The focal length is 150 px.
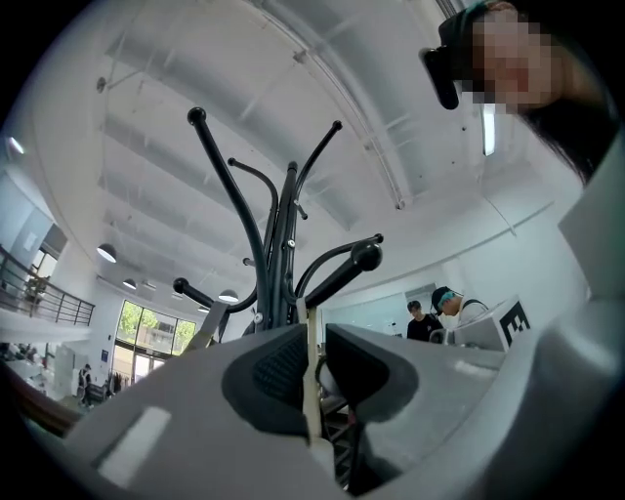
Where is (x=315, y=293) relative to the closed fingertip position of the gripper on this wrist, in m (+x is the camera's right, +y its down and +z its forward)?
(-0.007, -0.016, 0.017)

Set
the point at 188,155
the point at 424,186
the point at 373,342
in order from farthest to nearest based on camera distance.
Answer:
the point at 424,186 → the point at 188,155 → the point at 373,342

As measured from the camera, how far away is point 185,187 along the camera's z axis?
218.1 centimetres

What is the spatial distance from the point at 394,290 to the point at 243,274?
456.4 cm

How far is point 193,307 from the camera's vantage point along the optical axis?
4.464m

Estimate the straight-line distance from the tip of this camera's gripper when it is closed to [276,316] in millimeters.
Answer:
67

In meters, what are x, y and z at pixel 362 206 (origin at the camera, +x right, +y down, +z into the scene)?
(0.976, -0.898, 2.818)

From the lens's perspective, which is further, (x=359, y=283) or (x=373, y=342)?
(x=359, y=283)

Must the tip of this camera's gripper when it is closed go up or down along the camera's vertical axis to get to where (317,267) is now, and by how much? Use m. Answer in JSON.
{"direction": "up", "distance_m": 0.029}

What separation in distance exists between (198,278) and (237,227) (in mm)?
2650

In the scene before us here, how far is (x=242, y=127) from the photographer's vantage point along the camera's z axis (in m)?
1.565

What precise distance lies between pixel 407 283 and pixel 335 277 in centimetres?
460.2

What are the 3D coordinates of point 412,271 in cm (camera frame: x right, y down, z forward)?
(159.5, 34.0, 212.5)

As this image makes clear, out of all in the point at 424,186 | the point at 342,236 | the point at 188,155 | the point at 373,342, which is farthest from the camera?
the point at 342,236

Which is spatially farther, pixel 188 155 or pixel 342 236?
pixel 342 236

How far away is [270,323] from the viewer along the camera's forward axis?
14.6cm

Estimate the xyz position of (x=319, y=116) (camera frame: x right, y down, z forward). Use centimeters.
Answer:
(7.1, -173.6, 151.0)

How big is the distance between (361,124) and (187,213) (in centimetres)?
363.4

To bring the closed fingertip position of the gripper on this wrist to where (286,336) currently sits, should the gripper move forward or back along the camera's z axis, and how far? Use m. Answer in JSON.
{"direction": "back", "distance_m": 0.027}

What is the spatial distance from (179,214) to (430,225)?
16.524 feet

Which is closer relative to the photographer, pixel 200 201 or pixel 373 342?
pixel 373 342

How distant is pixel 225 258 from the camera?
364.1 cm

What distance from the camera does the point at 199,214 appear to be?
266.8cm

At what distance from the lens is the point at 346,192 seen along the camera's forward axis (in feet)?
8.377

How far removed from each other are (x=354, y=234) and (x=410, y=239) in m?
1.201

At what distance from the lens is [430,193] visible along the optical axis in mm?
2300

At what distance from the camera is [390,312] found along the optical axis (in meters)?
3.822
